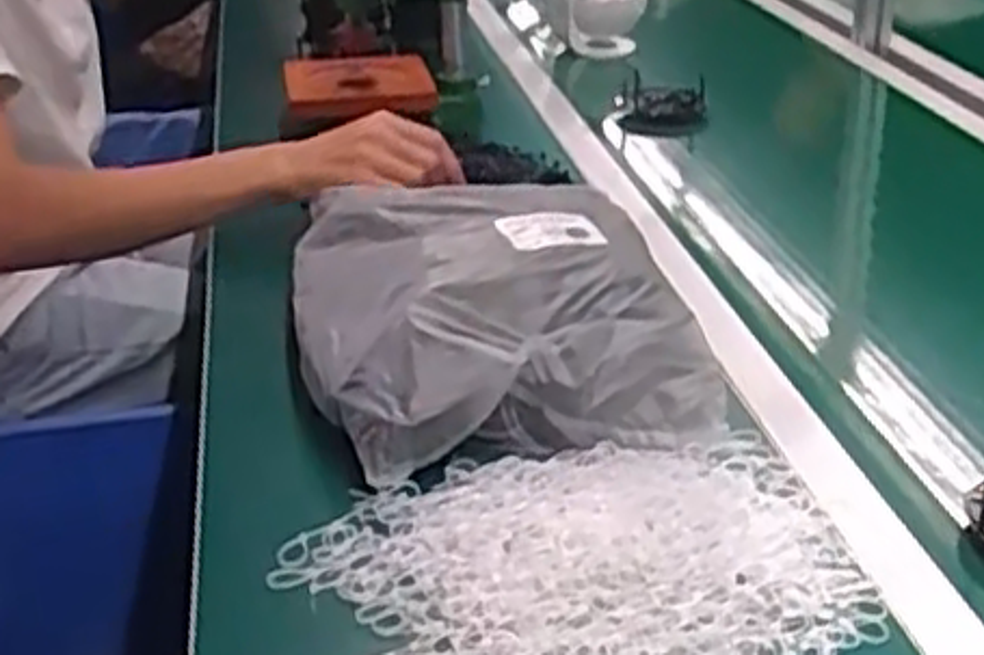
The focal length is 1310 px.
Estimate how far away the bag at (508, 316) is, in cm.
89.6
